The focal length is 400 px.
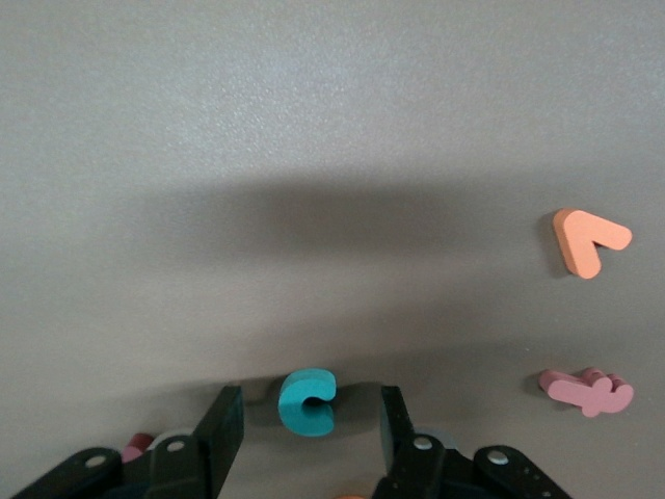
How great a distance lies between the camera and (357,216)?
0.143 meters

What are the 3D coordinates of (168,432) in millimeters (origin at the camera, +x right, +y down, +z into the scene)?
(-66, 70, 157)

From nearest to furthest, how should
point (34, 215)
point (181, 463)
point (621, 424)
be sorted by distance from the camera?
point (181, 463) → point (34, 215) → point (621, 424)

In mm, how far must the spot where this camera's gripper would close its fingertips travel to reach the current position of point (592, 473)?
122

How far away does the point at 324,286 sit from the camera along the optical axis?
0.148m

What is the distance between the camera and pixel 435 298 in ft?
0.492

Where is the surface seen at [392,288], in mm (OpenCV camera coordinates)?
(21, 13, 149)

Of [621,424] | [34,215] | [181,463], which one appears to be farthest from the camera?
[621,424]

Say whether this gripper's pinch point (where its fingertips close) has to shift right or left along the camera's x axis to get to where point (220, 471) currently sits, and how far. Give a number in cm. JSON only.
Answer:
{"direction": "left", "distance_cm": 2.7}

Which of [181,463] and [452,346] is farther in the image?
[452,346]

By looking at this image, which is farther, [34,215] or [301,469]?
[301,469]

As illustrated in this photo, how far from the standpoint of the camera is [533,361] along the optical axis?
0.156m

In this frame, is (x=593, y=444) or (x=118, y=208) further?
(x=593, y=444)

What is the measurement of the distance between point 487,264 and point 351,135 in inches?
2.67

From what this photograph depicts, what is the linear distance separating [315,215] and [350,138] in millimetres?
29

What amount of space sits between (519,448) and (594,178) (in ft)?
0.362

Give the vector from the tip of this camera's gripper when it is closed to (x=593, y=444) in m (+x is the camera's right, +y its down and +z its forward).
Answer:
(0.117, 0.016, 0.000)

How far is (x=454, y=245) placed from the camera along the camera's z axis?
0.479 feet

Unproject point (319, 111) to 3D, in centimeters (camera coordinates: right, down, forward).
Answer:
(-0.5, -4.8, 13.5)

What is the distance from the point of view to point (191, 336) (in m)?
0.151

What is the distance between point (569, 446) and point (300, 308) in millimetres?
125

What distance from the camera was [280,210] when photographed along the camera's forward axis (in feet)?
0.466

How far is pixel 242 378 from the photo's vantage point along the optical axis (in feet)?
0.507

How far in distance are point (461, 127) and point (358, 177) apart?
39 millimetres

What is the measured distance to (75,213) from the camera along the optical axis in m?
0.140

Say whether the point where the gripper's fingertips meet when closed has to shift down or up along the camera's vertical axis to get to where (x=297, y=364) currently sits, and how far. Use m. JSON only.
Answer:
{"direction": "up", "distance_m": 0.020}

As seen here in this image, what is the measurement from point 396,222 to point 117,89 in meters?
0.104
